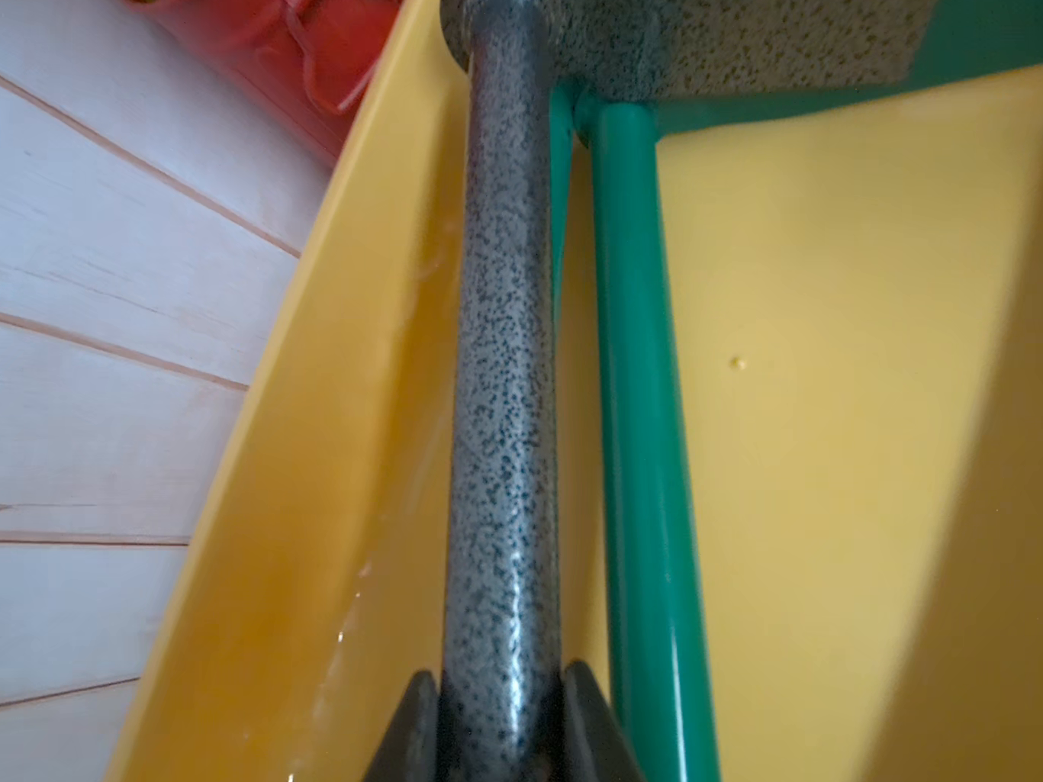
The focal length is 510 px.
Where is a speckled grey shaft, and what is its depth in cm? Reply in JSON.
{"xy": [499, 731], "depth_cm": 7.7}
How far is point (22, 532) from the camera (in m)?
0.190
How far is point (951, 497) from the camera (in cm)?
13.0
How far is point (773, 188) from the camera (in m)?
0.161
